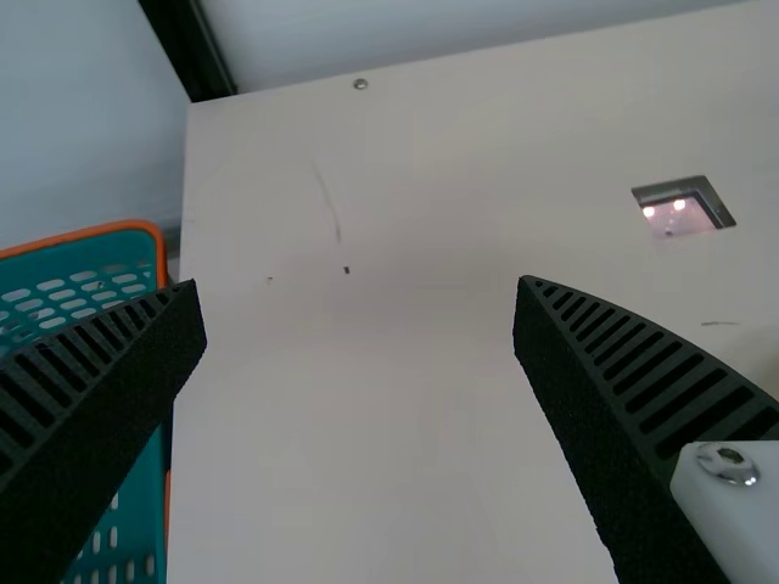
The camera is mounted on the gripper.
Quick one: the square-cornered cutout wider than 3 cm? Answer yes or no.
Yes

Please say which way the square-cornered cutout must be moved horizontally for it to be centred in this photo.
Left

Toward which side of the frame must the square-cornered cutout be moved to get to the teal basket at pixel [57, 285]? Say left or right.
Left

